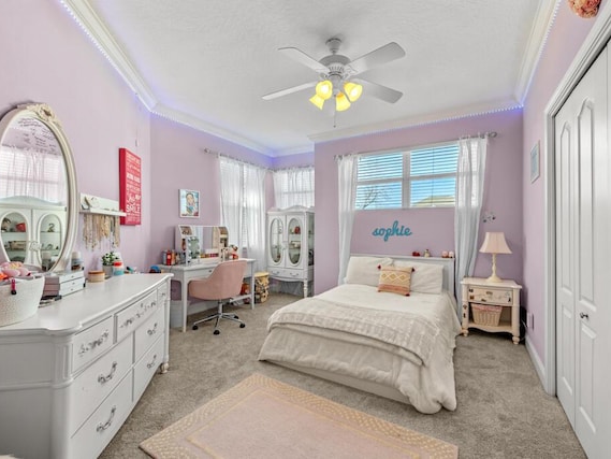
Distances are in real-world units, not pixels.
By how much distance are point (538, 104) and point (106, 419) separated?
3958mm

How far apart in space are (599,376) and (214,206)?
15.2ft

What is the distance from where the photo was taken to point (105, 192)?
9.01ft

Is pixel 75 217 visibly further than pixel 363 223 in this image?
No

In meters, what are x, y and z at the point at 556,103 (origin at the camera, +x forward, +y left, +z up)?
(2.00, -1.77, 0.88)

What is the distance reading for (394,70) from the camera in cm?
291

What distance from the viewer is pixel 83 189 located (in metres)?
2.39

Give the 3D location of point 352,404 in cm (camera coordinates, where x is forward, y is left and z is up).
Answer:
(213, -35, -128)

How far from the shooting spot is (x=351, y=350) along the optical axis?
7.87 ft

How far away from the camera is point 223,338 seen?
135 inches

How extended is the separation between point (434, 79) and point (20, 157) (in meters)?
3.49

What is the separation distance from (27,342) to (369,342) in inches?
79.6

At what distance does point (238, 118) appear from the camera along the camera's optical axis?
4.29 metres

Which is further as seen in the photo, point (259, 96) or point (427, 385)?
point (259, 96)

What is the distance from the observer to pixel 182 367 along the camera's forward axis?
272 centimetres

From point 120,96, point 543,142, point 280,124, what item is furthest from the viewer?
point 280,124

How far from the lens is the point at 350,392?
2.28 metres

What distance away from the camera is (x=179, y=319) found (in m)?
3.87

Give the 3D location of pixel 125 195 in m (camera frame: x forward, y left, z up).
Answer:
(3.06, 1.83, 0.35)

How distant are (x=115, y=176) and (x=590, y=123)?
12.0 ft

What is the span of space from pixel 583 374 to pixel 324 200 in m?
3.79

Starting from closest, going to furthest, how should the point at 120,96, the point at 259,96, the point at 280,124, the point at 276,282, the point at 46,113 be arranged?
1. the point at 46,113
2. the point at 120,96
3. the point at 259,96
4. the point at 280,124
5. the point at 276,282

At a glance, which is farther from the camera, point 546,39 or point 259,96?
point 259,96
